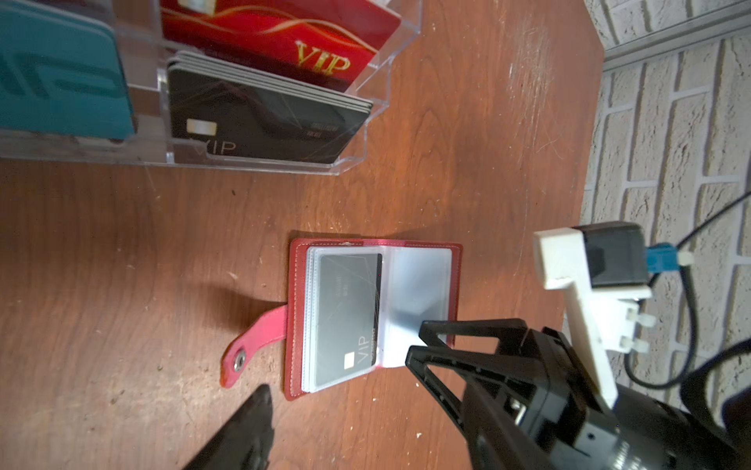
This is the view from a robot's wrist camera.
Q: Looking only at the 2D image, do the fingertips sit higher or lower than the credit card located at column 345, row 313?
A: Lower.
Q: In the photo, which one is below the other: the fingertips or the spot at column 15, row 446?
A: The spot at column 15, row 446.
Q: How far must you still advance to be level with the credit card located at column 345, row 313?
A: ~90 millimetres.
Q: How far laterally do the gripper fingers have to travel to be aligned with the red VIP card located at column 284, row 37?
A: Left 34 millimetres.
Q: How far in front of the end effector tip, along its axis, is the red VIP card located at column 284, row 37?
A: ~76 millimetres.
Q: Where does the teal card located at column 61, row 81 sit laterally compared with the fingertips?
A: Left 99 millimetres.
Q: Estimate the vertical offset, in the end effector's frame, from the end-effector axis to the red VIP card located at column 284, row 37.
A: Up 111 millimetres.
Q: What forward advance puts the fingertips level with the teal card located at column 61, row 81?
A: ~39 millimetres.
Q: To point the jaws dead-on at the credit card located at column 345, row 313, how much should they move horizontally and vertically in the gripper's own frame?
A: Left 15 millimetres, then down 41 millimetres.
